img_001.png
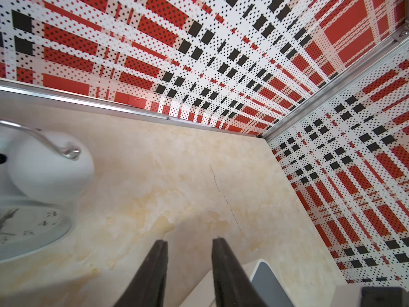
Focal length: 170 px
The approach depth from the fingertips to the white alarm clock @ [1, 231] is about 3 centimetres.
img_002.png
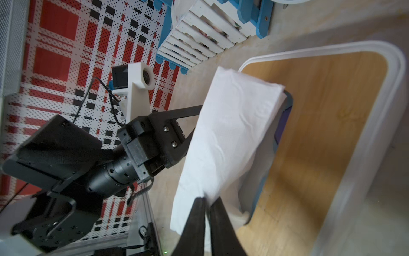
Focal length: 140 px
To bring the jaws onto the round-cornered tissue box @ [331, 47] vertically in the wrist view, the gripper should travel 9 centimetres up.
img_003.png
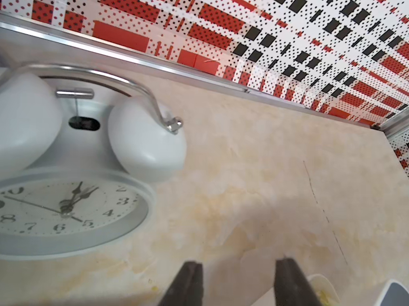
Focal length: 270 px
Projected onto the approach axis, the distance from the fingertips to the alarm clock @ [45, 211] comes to 6 centimetres.
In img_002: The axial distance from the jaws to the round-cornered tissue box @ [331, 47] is 5 centimetres.
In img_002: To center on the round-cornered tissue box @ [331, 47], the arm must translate right.
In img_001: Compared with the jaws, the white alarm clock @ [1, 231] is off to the left.
